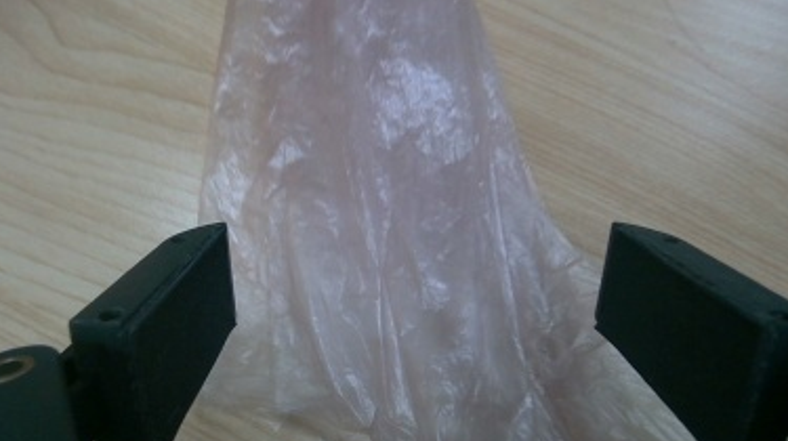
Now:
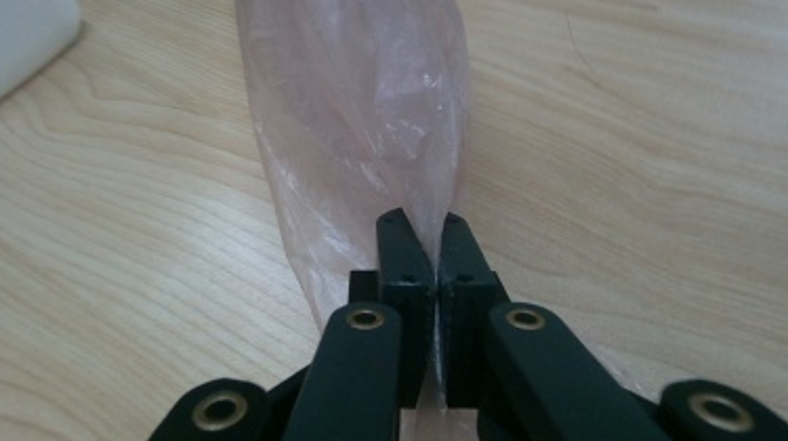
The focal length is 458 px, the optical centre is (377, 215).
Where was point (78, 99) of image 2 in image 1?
[36, 47]
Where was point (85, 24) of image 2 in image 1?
out of view
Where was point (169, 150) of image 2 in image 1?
[189, 127]
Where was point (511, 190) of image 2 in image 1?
[641, 193]
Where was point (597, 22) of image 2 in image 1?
out of view
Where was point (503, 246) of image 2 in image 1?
hidden
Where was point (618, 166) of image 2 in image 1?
[752, 167]
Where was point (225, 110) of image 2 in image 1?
[260, 73]
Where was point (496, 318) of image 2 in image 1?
on the gripper
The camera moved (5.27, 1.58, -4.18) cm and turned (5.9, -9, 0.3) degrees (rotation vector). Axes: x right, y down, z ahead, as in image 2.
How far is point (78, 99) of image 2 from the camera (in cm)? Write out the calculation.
Same point in image 1: (36, 47)
Lens distortion: small
With the camera's turn undone = (36, 47) rotated by (-5.9, 9, -0.3) degrees = (144, 113)
Disparity in x = 144 - 78 = 66 px
Pixels from centre = 144 - 377 = -233 px
Depth = (focal length * move right - pixels from centre * move ahead) / disparity = (458 * 5.27 - (-233) * (-4.18)) / 66 = (2413.66 - 973.94) / 66 = 1439.72 / 66 = 21.8 cm
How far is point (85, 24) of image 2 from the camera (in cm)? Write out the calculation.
Same point in image 1: out of view, so can't triangulate
Depth by eye ≈ 25.2 cm
